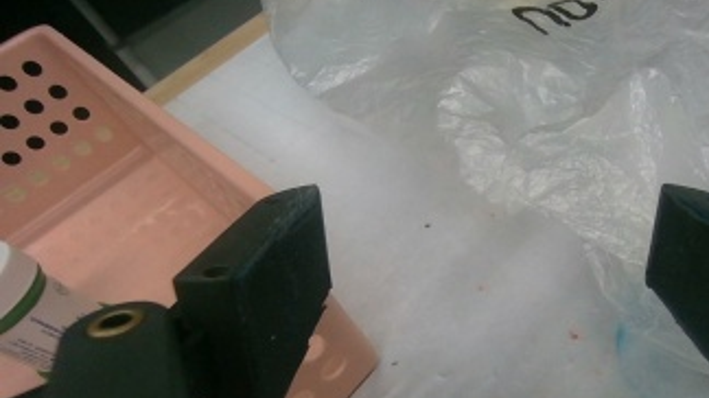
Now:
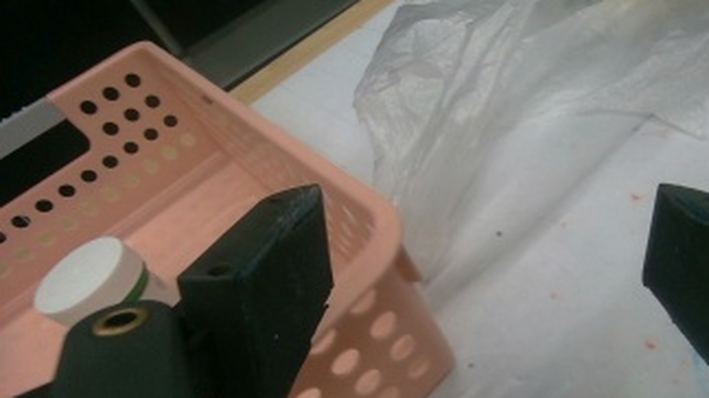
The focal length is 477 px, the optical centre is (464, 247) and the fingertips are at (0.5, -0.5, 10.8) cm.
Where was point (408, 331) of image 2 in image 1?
[323, 330]
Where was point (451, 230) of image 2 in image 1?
[378, 223]
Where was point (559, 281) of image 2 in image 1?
[486, 272]
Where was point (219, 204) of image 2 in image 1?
[144, 203]
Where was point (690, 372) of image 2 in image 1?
[613, 362]
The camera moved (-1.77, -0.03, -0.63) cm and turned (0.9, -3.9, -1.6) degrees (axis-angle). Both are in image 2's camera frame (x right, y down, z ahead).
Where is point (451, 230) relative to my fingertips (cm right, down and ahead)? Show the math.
In image 1: (378, 223)
Lens distortion: small
Without the rotation = (378, 223) rotated by (-0.9, 3.9, 1.6) degrees = (412, 229)
Disparity in x = 412 − 451 = -39 px
Pixels from centre = 412 − 464 = -52 px
Depth = (focal length × move right − pixels from centre × move ahead) ÷ disparity = (477 × (-1.77) − (-52) × (-0.63)) ÷ (-39) = (-844.29 − 32.76) ÷ (-39) = -877.05 ÷ (-39) = 22.5 cm
Right of the camera = (x − centre x) × depth ÷ focal length = (451 − 464) × 22.5 ÷ 477 = -0.6 cm
Down from the camera = (y − centre y) × depth ÷ focal length = (230 − 247) × 22.5 ÷ 477 = -0.8 cm
From the fingertips = (right, down, depth) − fingertips = (-0.6, -0.8, 22.5) − (0.5, -0.5, 10.8) = (-1.1, -0.3, 11.7) cm
Between the fingers? no
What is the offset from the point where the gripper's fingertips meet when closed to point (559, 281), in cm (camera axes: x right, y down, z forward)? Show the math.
In image 1: (486, 272)
Lens distortion: small
Without the rotation = (486, 272) rotated by (-0.9, 3.9, 1.6) degrees = (518, 281)
Disparity in x = 518 − 559 = -41 px
Pixels from centre = 518 − 464 = 54 px
Depth = (focal length × move right − pixels from centre × move ahead) ÷ disparity = (477 × (-1.77) − 54 × (-0.63)) ÷ (-41) = (-844.29 − (-34.02)) ÷ (-41) = -810.27 ÷ (-41) = 19.8 cm
Right of the camera = (x − centre x) × depth ÷ focal length = (559 − 464) × 19.8 ÷ 477 = 3.9 cm
Down from the camera = (y − centre y) × depth ÷ focal length = (281 − 247) × 19.8 ÷ 477 = 1.4 cm
From the fingertips = (right, down, depth) − fingertips = (3.9, 1.4, 19.8) − (0.5, -0.5, 10.8) = (3.4, 1.9, 9.0) cm
Between the fingers? no
